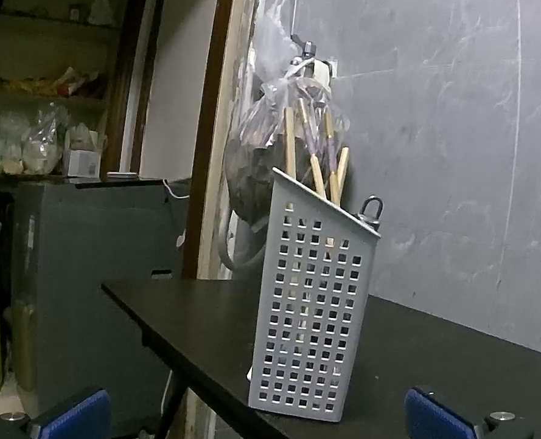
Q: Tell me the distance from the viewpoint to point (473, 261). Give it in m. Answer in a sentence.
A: The camera depth at point (473, 261) is 0.68 metres.
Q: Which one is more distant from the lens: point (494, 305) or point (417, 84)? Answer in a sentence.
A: In terms of distance to the camera, between point (494, 305) and point (417, 84) the larger belongs to point (417, 84).
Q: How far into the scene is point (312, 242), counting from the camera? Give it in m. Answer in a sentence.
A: In this image, the depth of point (312, 242) is roughly 0.30 metres.
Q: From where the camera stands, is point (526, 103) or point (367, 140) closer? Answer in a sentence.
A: Between point (526, 103) and point (367, 140), the lens is nearest to point (526, 103).
